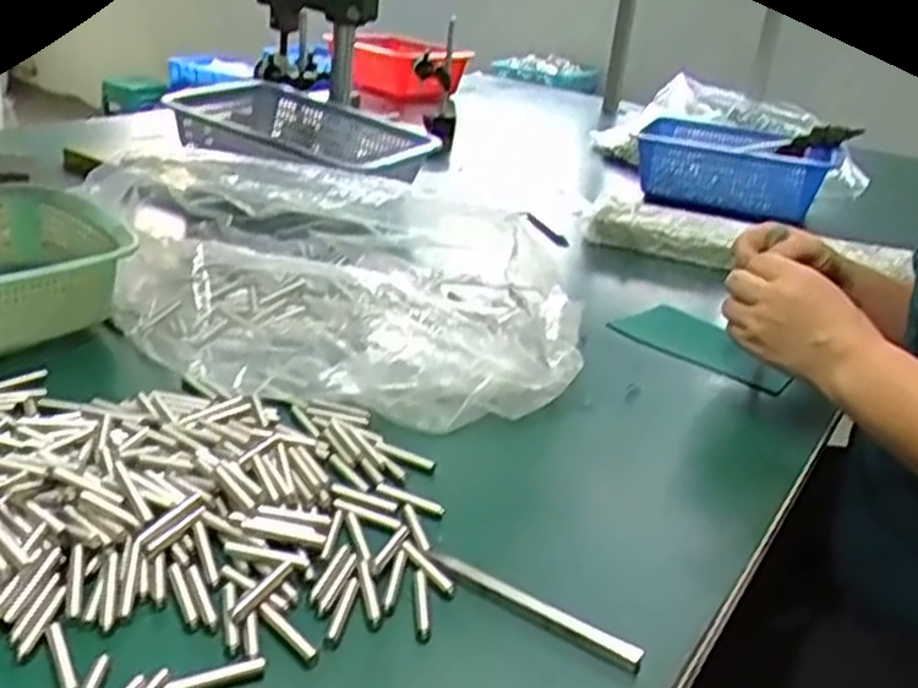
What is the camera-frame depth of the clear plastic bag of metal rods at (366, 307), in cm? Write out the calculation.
Edge pixels: (118, 265), (584, 360)
Physical size across the line of sight ≈ 42.5 cm
Size in the image = √((584 - 118)² + (360 - 265)²) = 476 px
Focal length ≈ 910 px
Distance = focal length · physical size / size in the image = 910 · 42.5 / 476 = 81.2 cm
